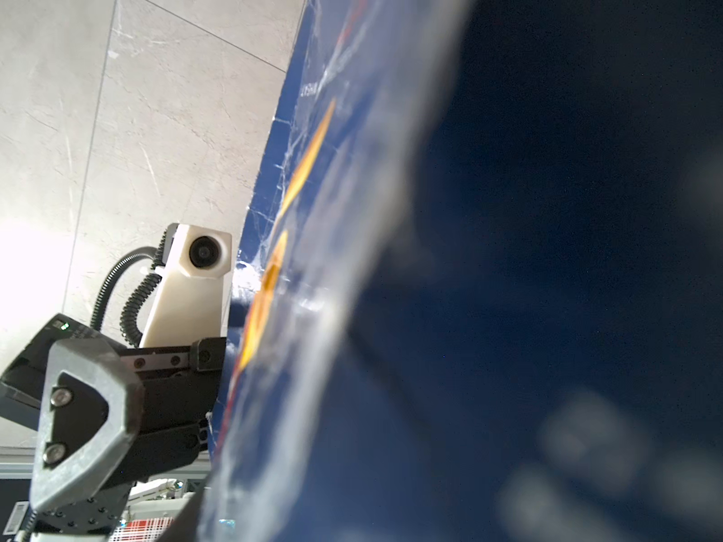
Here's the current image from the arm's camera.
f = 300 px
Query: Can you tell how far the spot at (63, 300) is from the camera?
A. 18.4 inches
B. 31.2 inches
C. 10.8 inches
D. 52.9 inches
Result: A
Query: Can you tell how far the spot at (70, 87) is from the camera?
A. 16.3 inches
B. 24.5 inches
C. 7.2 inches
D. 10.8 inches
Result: A
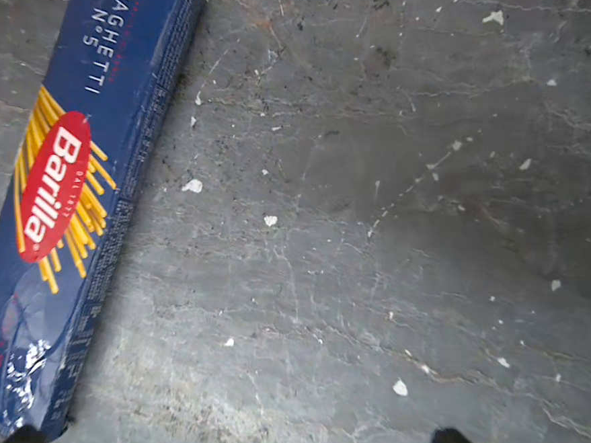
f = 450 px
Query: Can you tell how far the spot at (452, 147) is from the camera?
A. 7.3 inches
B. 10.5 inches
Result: B
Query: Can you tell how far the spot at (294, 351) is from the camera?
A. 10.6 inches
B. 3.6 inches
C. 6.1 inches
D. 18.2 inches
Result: A
